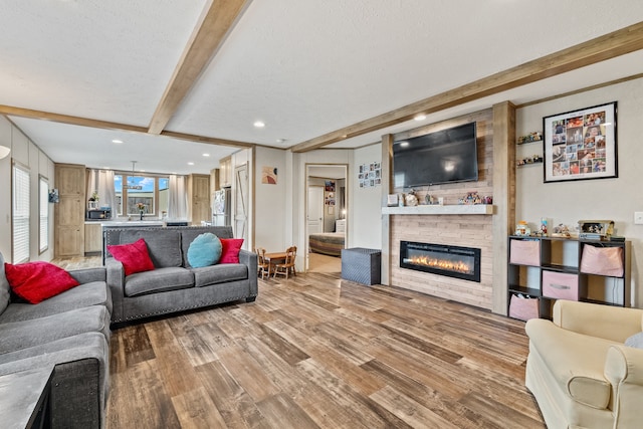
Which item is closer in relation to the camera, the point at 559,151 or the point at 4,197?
the point at 559,151

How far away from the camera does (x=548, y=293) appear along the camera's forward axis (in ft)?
10.2

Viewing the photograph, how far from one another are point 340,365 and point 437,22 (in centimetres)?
261

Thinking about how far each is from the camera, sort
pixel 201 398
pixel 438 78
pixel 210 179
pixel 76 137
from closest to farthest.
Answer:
pixel 201 398 < pixel 438 78 < pixel 76 137 < pixel 210 179

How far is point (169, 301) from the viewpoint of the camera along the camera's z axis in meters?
3.31

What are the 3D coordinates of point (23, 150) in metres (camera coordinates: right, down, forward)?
(-4.91, -1.06, 4.88)

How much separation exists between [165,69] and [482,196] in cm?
378

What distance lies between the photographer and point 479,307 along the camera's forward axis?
3.71m

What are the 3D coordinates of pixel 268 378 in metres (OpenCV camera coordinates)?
(-0.38, 1.19, 2.15)

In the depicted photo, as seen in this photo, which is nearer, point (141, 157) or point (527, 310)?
point (527, 310)

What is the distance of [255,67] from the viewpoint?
2713 mm

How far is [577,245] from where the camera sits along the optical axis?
313cm

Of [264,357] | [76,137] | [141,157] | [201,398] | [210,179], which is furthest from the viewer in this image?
[210,179]

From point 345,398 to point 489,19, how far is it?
271 centimetres

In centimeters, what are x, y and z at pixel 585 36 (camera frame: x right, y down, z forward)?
(198, -134, 223)

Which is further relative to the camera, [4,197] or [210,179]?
[210,179]

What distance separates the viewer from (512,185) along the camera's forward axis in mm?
3480

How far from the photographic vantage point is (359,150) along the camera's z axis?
5.80 metres

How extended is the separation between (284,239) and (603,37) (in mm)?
5133

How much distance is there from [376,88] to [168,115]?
2.57 m

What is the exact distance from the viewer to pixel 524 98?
330 cm

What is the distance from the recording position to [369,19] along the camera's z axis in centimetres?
203

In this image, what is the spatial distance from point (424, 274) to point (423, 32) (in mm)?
3242
